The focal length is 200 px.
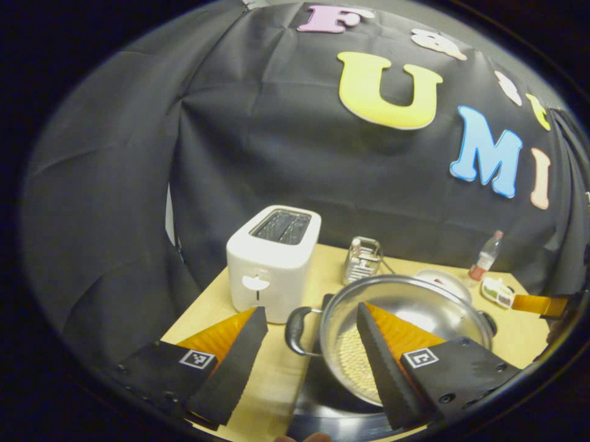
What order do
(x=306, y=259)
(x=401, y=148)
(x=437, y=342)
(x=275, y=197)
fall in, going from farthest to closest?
1. (x=275, y=197)
2. (x=401, y=148)
3. (x=306, y=259)
4. (x=437, y=342)

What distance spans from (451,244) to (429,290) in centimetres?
44.6

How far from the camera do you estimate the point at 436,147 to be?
0.454 meters

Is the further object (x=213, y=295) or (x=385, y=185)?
(x=385, y=185)

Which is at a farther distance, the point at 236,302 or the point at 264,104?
the point at 264,104

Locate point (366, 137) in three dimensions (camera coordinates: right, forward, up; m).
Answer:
(0.204, 0.496, 0.279)

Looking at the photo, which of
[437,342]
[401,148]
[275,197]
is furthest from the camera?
[275,197]

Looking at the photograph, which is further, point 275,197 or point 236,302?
point 275,197

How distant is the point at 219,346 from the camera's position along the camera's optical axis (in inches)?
3.16

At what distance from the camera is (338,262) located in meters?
0.575

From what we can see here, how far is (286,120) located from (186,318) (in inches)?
24.68

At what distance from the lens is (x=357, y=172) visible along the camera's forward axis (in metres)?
0.548

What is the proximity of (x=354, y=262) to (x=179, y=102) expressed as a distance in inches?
32.86

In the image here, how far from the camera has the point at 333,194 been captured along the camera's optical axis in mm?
590

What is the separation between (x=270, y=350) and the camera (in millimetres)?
269

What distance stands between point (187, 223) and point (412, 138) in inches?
34.53

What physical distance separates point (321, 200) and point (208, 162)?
41.4 cm

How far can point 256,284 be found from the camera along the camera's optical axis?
0.262m

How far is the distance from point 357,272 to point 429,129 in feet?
1.764

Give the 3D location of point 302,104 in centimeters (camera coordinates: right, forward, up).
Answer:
(1.6, 49.0, 39.4)

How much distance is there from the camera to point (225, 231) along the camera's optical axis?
696 mm

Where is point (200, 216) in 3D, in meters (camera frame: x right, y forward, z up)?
(-0.362, 0.685, 0.020)

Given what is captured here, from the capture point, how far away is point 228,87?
1.615 feet
